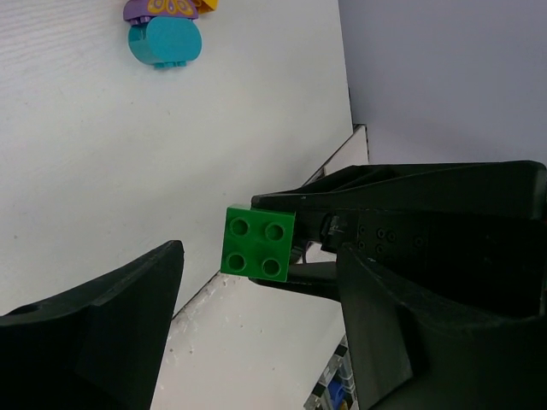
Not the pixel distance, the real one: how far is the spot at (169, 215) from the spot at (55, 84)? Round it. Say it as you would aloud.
seventeen centimetres
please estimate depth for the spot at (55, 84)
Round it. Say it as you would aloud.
twenty-seven centimetres
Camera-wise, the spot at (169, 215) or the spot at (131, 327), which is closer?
the spot at (131, 327)
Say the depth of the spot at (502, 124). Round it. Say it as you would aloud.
fifty-eight centimetres
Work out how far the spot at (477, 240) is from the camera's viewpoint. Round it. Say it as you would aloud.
fifteen centimetres
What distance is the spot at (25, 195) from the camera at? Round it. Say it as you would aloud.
twenty-seven centimetres
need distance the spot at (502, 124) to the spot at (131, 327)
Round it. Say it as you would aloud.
sixty-nine centimetres
